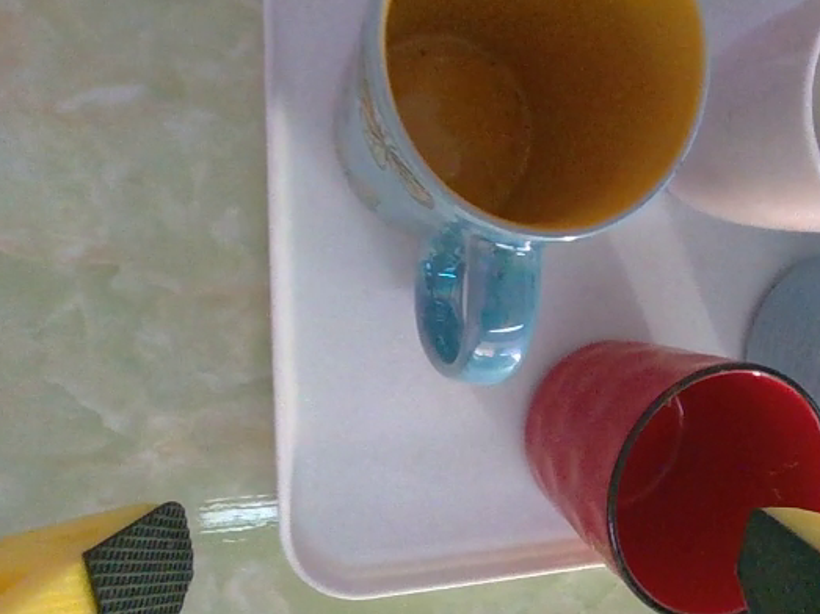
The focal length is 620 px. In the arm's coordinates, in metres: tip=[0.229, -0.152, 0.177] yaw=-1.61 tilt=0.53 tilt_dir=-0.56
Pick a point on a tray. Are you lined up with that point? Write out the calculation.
Tray: at (353, 401)
Going straight down, the gripper lands at: (354, 356)
Gap right in the image: about 0.000 m
Gap up in the image: about -0.018 m
Image right, in the arm's axes = (cos(yaw), sin(yaw)) = (cos(-1.61), sin(-1.61)) = (-0.039, -0.999)
Image up, in the arm's axes = (-sin(yaw), cos(yaw)) = (0.999, -0.039)
Move = gap right * image right + gap up * image up = 0.000 * (-0.039, -0.999) + (-0.018) * (0.999, -0.039) = (-0.018, 0.001) m
Target = tip + move = (0.229, -0.152) + (-0.018, 0.001) = (0.211, -0.151) m
Length of the move = sqrt((-0.018)^2 + 0.001^2) = 0.018 m
Lined up (within 0.02 m)? 0.018 < 0.02, so yes
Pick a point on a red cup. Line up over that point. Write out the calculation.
Red cup: at (690, 456)
Going straight down, the gripper lands at: (354, 356)
Gap right in the image: about 0.145 m
Gap up in the image: about -0.046 m
Image right, in the arm's axes = (cos(yaw), sin(yaw)) = (cos(-1.61), sin(-1.61)) = (-0.039, -0.999)
Image up, in the arm's axes = (-sin(yaw), cos(yaw)) = (0.999, -0.039)
Move = gap right * image right + gap up * image up = 0.145 * (-0.039, -0.999) + (-0.046) * (0.999, -0.039) = (-0.052, -0.143) m
Target = tip + move = (0.229, -0.152) + (-0.052, -0.143) = (0.177, -0.295) m
Length of the move = sqrt((-0.052)^2 + (-0.143)^2) = 0.152 m
Lined up before moving (within 0.02 m)? 0.152 >= 0.02, so no
